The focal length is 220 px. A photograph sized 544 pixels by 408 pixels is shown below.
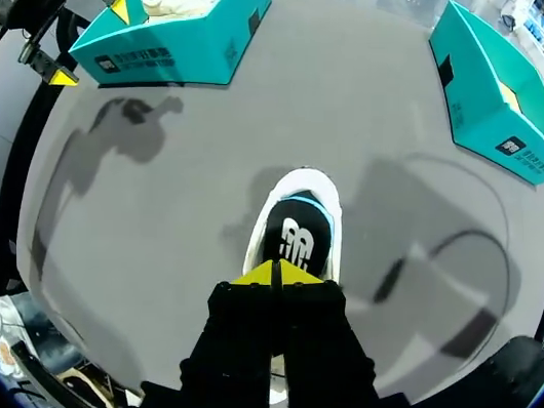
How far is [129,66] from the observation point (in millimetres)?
274

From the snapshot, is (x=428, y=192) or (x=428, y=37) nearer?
(x=428, y=192)

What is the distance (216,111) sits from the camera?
303 millimetres

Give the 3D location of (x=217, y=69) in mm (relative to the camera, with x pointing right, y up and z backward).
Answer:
(-84, 199, -273)

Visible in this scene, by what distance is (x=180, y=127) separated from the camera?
0.996 ft

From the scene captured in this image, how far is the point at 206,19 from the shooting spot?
18.1 cm

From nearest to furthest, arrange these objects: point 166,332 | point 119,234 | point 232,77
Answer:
1. point 166,332
2. point 119,234
3. point 232,77

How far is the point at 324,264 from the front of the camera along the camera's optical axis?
0.18m

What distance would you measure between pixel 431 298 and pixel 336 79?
37.4 cm

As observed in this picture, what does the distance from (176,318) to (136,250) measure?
0.12 metres

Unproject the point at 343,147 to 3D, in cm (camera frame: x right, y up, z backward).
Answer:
(9.8, 7.7, -27.9)

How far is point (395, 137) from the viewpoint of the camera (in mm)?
275

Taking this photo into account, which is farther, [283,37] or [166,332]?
[283,37]

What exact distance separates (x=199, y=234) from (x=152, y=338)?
0.20m

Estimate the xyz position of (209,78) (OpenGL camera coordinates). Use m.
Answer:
(-0.102, 0.199, -0.298)

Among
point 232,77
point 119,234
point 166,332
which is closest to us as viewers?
point 166,332

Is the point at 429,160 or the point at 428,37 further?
the point at 428,37

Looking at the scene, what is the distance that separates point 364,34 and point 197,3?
355mm

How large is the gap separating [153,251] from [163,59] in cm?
29.4

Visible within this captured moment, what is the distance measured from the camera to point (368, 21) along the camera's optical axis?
0.32m

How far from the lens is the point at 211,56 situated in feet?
0.81

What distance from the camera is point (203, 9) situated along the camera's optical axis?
0.957ft

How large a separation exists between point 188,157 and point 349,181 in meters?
0.23
